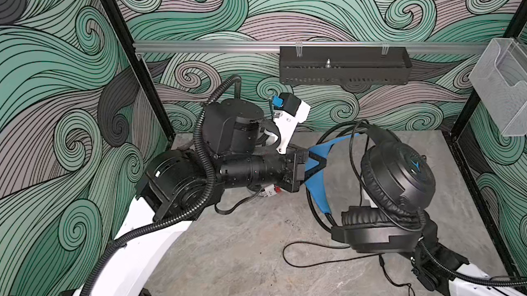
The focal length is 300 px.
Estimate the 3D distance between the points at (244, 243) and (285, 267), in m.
0.152
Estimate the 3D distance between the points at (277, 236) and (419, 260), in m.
0.463
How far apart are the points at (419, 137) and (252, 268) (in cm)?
84.0
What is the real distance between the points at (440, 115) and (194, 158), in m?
1.122
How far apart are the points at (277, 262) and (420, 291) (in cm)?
41.4
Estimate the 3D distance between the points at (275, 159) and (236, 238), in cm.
57.7
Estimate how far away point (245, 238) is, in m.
0.948
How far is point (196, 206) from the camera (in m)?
0.341
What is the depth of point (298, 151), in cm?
44.1
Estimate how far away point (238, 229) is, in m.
0.968
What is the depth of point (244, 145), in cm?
38.5
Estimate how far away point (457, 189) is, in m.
1.074
